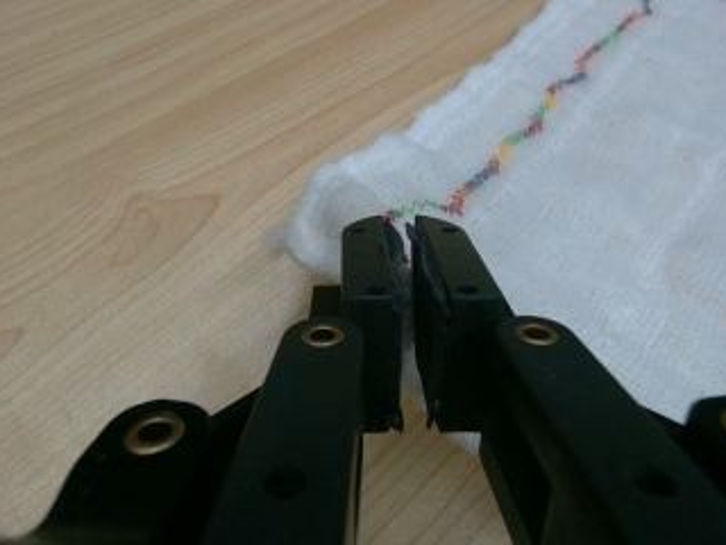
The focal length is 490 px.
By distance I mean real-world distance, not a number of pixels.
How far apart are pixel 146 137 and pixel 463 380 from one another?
5.53 inches

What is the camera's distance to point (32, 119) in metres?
0.170

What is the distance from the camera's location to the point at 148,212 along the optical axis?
0.156 m

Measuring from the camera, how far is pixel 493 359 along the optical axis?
3.05 inches

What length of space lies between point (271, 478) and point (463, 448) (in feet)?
0.282

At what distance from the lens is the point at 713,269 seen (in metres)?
0.157

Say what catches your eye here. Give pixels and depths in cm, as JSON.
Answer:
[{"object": "cloth", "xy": [613, 191], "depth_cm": 17.0}]

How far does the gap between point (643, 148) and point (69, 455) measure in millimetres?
206

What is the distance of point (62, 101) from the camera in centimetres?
17.5

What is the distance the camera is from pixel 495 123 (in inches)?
7.12

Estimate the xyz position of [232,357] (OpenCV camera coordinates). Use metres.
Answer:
(-0.036, 0.023, 0.136)

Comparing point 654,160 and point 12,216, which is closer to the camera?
point 12,216

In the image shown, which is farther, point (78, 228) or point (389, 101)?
point (389, 101)

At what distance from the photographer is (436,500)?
12.2 cm

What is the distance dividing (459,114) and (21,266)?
0.499 ft

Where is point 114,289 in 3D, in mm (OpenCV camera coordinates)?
(-72, 5, 143)

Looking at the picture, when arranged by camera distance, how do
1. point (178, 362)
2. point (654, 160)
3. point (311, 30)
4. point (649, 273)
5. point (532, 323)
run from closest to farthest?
point (532, 323) → point (178, 362) → point (649, 273) → point (654, 160) → point (311, 30)

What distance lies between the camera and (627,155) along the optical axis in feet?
0.583
